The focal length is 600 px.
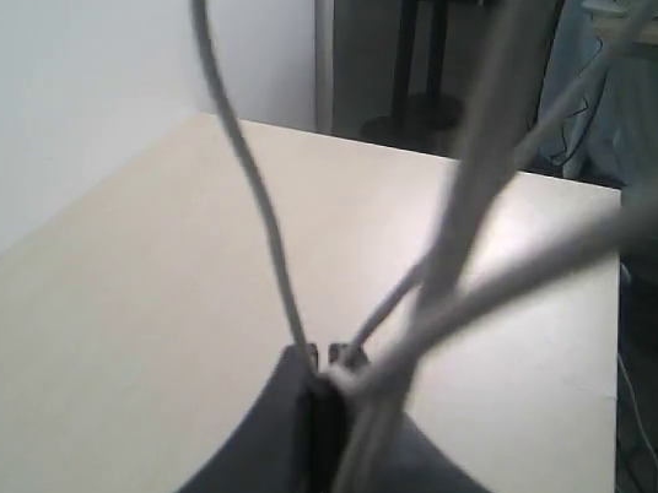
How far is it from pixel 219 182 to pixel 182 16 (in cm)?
30.4

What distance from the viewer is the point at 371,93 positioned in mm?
3014

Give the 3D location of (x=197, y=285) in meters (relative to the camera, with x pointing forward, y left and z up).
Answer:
(0.711, 0.156, -0.046)

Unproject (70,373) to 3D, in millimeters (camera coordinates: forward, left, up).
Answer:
(603, 257, -126)

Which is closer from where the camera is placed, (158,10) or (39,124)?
(39,124)

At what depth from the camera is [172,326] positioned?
0.655 metres

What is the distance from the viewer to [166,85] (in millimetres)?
987

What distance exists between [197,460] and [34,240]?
0.418 meters

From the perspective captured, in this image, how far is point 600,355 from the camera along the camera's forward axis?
0.624m

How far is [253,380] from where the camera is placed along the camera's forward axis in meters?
0.595

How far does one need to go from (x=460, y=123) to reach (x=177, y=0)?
1973 millimetres

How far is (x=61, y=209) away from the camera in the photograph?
833 mm

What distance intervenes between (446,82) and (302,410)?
3.196 meters

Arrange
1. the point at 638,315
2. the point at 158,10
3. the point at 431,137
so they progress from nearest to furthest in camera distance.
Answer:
the point at 158,10
the point at 638,315
the point at 431,137

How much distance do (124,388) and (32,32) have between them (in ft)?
1.446

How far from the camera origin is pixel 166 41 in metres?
0.961

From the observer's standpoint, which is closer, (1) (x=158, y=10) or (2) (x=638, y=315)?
(1) (x=158, y=10)

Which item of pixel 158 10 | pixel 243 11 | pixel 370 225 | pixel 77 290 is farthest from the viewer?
pixel 243 11

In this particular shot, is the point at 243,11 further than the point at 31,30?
Yes

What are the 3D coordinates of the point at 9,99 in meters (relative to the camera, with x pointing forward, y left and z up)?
(0.706, 0.377, 0.173)

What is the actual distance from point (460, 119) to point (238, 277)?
2.260 meters

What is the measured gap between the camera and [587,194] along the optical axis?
87.0 cm

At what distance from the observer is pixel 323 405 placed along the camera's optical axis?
0.102m
